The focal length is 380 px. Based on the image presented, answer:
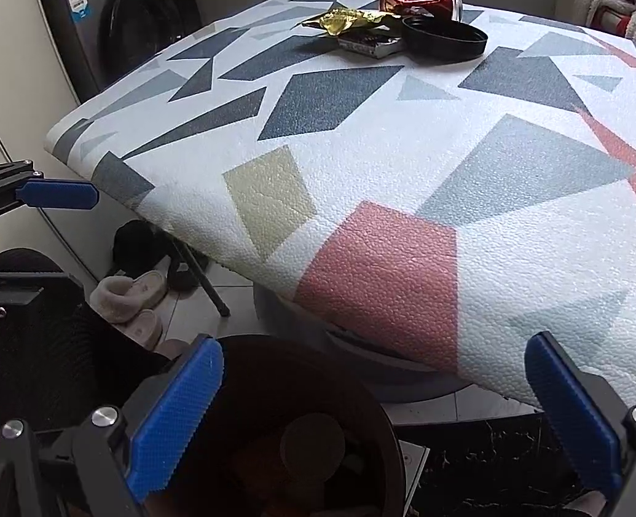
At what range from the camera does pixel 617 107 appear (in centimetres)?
23.2

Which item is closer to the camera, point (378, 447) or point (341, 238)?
point (341, 238)

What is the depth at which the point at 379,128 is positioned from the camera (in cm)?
25.6

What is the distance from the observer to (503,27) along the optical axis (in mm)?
395

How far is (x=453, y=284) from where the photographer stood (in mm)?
161

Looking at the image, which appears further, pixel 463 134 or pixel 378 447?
pixel 378 447

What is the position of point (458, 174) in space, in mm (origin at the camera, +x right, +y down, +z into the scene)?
(82, -50, 208)

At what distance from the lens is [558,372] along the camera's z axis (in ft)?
0.26

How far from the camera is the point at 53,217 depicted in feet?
2.40

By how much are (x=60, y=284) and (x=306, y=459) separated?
366 mm

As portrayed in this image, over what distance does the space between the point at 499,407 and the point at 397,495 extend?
409 mm

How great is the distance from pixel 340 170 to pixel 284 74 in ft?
0.64

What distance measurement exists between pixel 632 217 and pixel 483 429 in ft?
1.64

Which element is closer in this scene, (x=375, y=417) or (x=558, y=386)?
(x=558, y=386)

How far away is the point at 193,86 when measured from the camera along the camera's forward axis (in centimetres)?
39.4

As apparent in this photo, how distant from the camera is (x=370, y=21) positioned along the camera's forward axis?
0.34 m

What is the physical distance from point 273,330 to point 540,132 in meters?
0.60

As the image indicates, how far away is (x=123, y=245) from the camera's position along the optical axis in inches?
35.82

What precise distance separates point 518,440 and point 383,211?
1.754 ft

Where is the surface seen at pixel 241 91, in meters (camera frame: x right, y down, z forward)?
(-0.081, -0.164, 0.349)

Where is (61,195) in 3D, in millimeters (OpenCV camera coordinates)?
(-170, -37, 203)

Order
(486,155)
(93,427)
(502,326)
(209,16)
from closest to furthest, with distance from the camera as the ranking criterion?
(93,427), (502,326), (486,155), (209,16)

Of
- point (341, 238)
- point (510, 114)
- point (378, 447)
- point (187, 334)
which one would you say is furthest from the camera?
point (187, 334)
